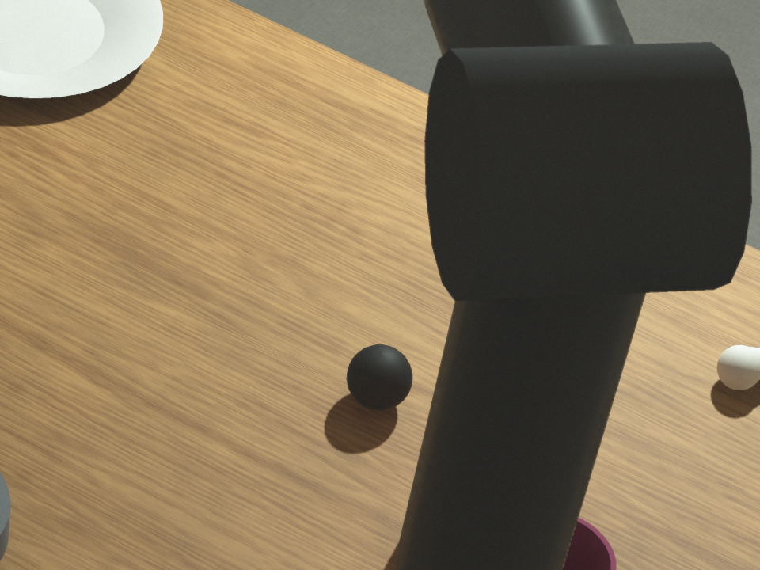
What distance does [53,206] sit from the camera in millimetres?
2043

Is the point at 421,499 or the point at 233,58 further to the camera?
the point at 233,58

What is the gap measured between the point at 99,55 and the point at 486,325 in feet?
3.57

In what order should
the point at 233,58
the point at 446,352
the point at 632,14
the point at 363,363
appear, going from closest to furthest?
the point at 446,352 < the point at 363,363 < the point at 233,58 < the point at 632,14

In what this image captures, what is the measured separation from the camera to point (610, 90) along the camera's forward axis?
103.4 centimetres

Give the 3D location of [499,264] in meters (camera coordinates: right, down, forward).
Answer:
(0.038, -0.006, 1.031)

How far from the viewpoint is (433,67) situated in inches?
134.43

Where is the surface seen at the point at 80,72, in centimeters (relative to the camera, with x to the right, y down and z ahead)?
(-19.8, -14.0, 212.8)

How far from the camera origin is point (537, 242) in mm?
1029

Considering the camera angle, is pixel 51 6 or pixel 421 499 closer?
pixel 421 499

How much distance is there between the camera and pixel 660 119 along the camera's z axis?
40.64 inches

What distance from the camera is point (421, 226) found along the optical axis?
6.789 feet

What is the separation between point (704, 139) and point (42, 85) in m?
1.13

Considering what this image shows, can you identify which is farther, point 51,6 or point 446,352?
point 51,6

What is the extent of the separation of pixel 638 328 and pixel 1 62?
462 millimetres

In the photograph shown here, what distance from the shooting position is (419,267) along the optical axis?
204.0 centimetres

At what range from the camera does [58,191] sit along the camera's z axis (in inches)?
80.87

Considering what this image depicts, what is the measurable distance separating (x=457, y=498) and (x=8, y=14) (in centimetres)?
107.8

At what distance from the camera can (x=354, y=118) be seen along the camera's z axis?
2.14 metres

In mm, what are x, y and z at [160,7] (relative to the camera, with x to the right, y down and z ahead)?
(-148, -187, 2174)

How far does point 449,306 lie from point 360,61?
1415mm

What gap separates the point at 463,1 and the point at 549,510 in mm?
189

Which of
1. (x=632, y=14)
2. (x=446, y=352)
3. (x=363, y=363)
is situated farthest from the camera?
(x=632, y=14)
